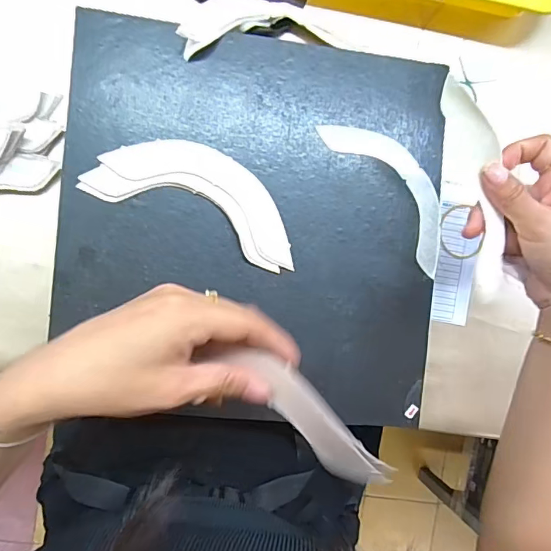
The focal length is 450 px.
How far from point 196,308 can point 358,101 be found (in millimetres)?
244

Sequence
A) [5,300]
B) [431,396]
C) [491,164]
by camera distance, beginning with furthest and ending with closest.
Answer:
1. [431,396]
2. [5,300]
3. [491,164]

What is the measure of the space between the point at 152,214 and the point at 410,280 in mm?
218

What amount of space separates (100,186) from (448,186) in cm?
29.4

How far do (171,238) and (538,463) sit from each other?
0.32 metres

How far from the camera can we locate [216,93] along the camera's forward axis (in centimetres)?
36.6

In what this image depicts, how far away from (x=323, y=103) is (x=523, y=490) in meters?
0.33

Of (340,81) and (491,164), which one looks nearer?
(491,164)

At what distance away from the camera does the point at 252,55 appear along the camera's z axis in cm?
37.0

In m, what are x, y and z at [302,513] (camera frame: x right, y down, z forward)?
(0.023, 0.208, 0.381)

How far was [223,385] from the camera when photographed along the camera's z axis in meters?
0.24

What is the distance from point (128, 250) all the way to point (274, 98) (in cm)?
16.7

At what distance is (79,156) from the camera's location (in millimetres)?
349

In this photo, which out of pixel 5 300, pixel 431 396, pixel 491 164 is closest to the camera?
pixel 491 164

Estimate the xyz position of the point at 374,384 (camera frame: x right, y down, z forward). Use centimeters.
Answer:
(8.3, 9.3, 38.1)

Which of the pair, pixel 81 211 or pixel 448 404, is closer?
pixel 81 211

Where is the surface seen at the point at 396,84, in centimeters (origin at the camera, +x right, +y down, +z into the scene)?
(9.8, -15.5, 38.6)

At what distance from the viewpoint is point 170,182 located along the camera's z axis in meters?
0.36

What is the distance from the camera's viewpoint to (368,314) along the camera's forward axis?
381 mm

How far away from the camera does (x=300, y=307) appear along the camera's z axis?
14.62 inches

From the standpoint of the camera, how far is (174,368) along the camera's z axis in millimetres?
225

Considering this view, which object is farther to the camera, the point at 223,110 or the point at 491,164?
the point at 223,110

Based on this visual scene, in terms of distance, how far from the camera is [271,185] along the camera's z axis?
0.37 meters
